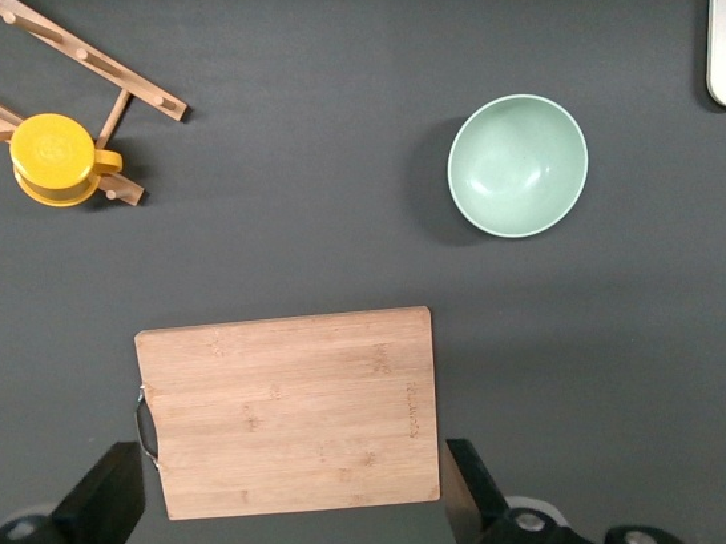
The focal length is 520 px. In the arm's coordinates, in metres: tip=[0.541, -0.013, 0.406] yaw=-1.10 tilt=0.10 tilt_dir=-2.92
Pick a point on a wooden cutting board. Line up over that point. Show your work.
Wooden cutting board: pixel (298, 412)
Where the gripper would land: (326, 267)
Gap right in the picture ≈ -0.034 m
Gap up in the picture ≈ -0.167 m
Picture right, in the arm's axes = (cos(yaw), sin(yaw)) = (cos(-1.10), sin(-1.10)) = (0.454, -0.891)
Picture up, in the arm's axes = (-sin(yaw), cos(yaw)) = (0.891, 0.454)
Move = gap right · picture right + gap up · picture up = -0.034 · (0.454, -0.891) + (-0.167) · (0.891, 0.454) = (-0.164, -0.046) m
Target = tip + move = (0.541, -0.013) + (-0.164, -0.046) = (0.377, -0.059) m
Length of the move = √((-0.164)² + (-0.046)²) = 0.170 m
Lined up before moving (within 0.02 m)? 0.170 ≥ 0.02, so no
